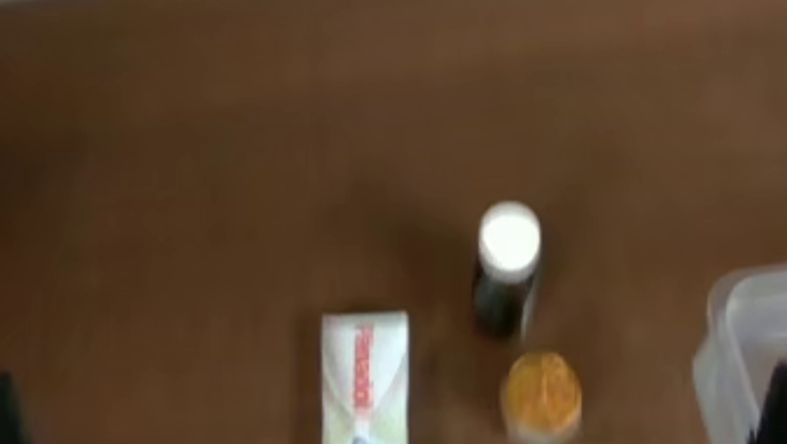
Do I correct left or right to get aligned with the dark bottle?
Right
